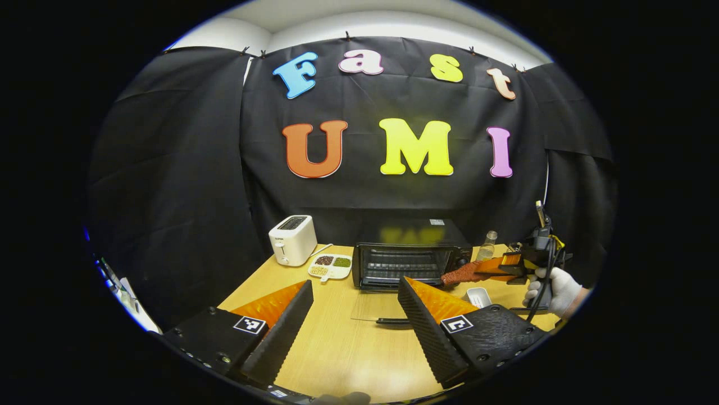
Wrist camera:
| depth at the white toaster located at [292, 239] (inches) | 22.4 |
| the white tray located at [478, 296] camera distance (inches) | 15.1 |
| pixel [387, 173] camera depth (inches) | 30.1 |
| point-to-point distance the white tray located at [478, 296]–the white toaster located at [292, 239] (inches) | 25.1 |
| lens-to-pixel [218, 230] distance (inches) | 24.5 |
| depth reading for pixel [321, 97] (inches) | 27.3 |
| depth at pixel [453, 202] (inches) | 29.2 |
